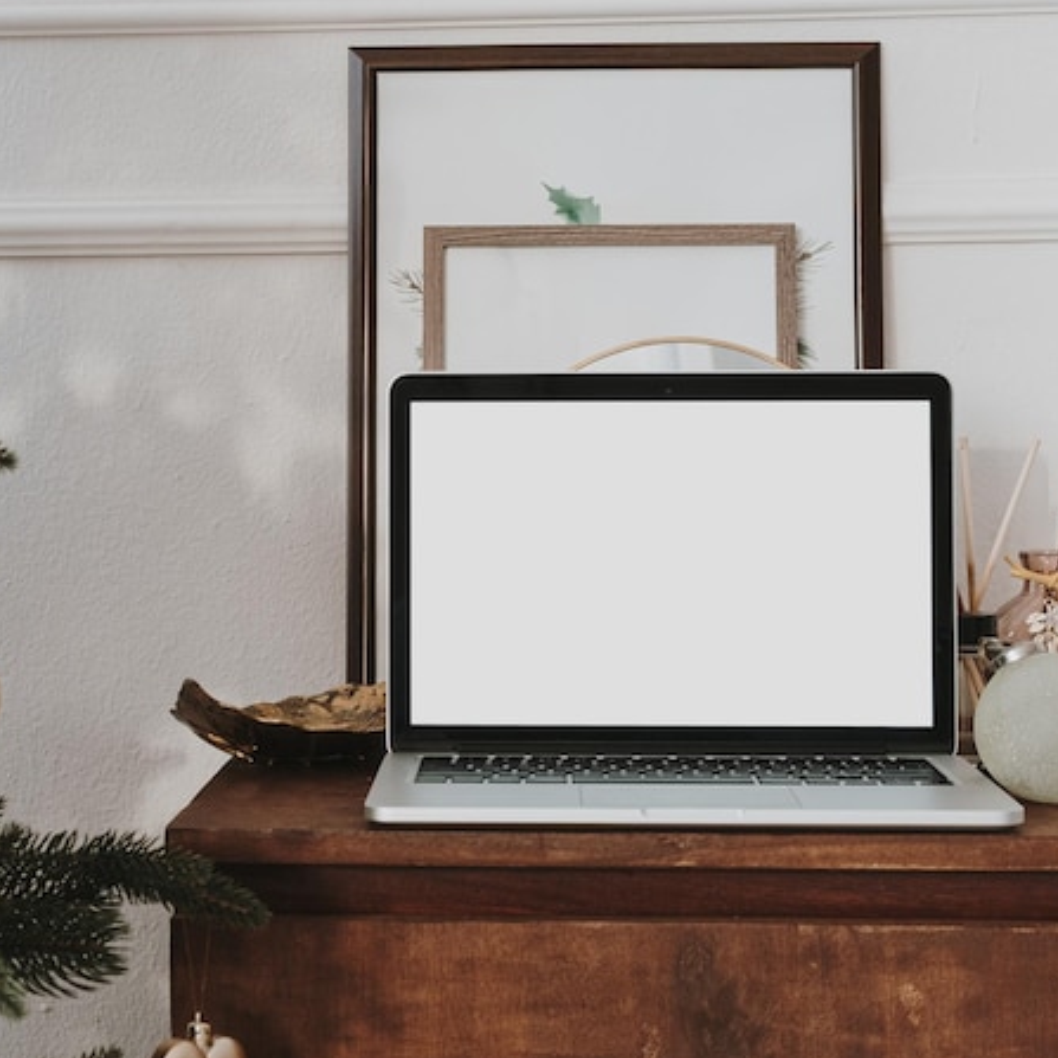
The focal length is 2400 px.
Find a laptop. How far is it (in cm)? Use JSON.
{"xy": [673, 602], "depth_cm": 130.9}
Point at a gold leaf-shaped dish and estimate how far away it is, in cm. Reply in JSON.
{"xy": [289, 723], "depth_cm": 133.0}
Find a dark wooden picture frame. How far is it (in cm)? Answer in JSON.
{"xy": [630, 152], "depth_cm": 151.9}
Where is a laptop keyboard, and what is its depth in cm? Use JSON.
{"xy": [680, 770], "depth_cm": 126.8}
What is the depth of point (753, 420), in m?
1.32
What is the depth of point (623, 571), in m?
1.31
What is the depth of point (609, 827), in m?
1.20
